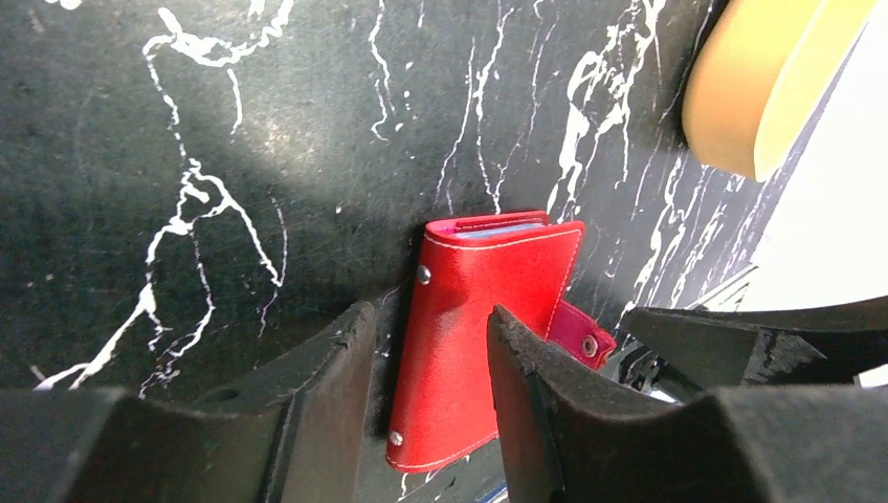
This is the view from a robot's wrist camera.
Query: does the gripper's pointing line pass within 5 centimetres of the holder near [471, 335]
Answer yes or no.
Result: yes
